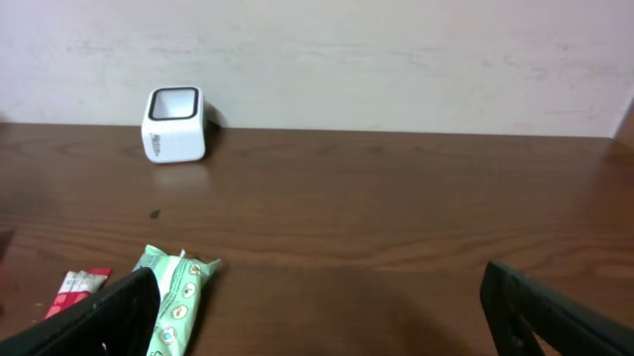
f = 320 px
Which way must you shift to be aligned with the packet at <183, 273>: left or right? Left, I think.
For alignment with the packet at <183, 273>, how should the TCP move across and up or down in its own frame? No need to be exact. It's 11 centimetres to the left and 12 centimetres down in the gripper's frame.
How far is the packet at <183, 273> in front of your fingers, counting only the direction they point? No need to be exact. 14 centimetres.
